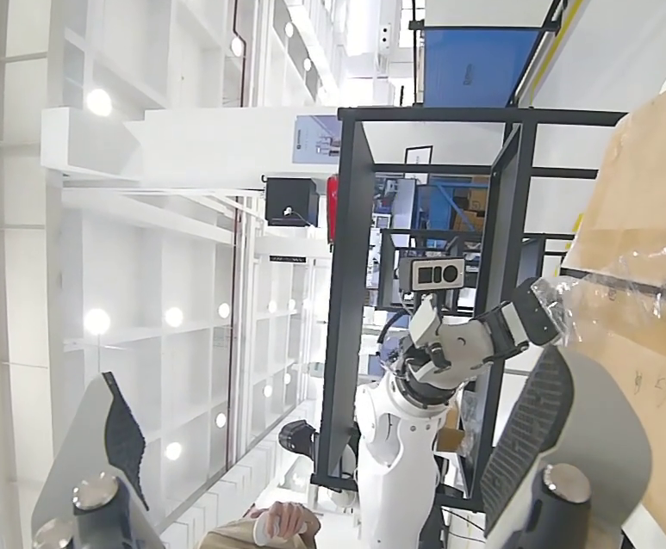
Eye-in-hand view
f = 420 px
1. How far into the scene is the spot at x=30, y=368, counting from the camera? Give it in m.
2.546 meters
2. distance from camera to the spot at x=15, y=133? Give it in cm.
279.7 centimeters
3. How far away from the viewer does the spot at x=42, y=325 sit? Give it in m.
2.608 meters
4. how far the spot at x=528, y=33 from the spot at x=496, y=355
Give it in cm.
379.1 centimeters
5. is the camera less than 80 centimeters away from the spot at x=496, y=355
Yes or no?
Yes
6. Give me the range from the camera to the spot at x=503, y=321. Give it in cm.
38.1 centimeters
